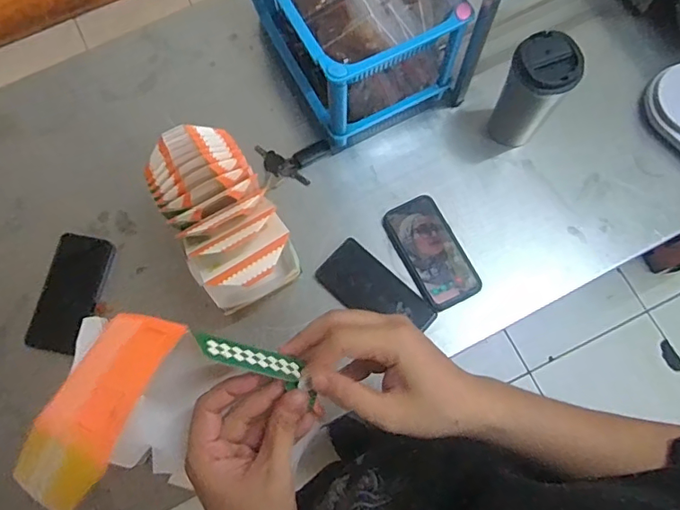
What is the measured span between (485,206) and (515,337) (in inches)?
31.29

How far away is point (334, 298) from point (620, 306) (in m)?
1.049

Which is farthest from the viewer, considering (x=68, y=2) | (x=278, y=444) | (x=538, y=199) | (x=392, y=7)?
(x=68, y=2)

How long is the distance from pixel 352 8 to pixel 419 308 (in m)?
0.404

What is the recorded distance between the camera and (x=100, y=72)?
0.812 metres

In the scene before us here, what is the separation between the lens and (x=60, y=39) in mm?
1698

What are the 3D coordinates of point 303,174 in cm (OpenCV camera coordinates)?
(-5.5, -12.0, 77.2)

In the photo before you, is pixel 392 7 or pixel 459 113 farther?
pixel 459 113

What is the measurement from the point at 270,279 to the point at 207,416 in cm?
29.4

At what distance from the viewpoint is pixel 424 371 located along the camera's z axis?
372 millimetres

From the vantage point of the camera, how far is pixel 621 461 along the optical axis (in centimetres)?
37.9

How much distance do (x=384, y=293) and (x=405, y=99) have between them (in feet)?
0.944

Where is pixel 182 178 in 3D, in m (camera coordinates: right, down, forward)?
(-0.163, -0.080, 0.532)

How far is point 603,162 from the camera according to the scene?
2.501 ft

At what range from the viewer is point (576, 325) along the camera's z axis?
1408mm

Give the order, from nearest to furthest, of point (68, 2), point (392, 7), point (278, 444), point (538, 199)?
point (278, 444), point (392, 7), point (538, 199), point (68, 2)

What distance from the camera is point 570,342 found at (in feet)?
4.604

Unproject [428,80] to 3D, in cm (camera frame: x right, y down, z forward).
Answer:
(12.7, -25.2, 74.6)

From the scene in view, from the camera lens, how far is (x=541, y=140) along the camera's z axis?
776mm

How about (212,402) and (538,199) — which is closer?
(212,402)

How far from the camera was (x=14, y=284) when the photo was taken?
0.736 m

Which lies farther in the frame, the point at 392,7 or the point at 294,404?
the point at 392,7

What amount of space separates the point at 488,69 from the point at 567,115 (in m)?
0.137
